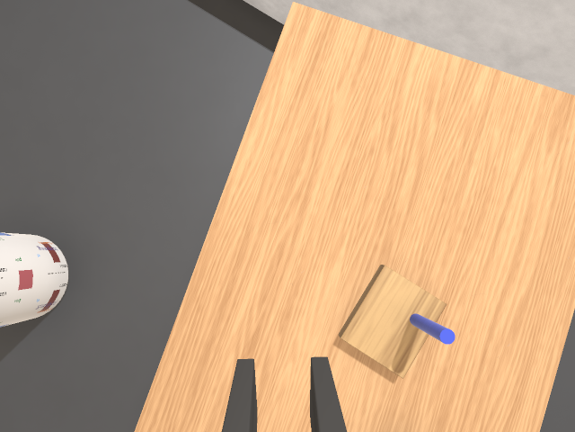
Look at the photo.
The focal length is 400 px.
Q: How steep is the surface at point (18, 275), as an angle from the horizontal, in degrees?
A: 90°
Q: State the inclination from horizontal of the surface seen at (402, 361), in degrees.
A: 0°
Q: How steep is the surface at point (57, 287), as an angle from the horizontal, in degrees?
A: 90°
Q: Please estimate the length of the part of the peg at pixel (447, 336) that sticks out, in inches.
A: 3in
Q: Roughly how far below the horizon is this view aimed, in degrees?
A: 85°
